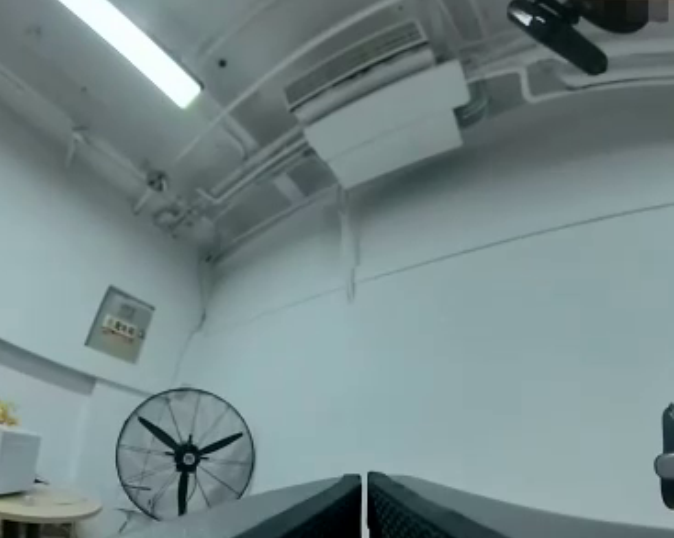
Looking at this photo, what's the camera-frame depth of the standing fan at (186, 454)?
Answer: 1.13 metres
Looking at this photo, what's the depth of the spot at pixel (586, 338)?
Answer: 0.83 metres
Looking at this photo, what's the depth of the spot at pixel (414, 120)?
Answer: 1.55 metres
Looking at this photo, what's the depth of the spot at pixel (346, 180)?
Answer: 1.91 metres
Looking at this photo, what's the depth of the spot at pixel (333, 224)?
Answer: 2.16 metres
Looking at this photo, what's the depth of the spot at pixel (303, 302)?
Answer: 1.83 metres
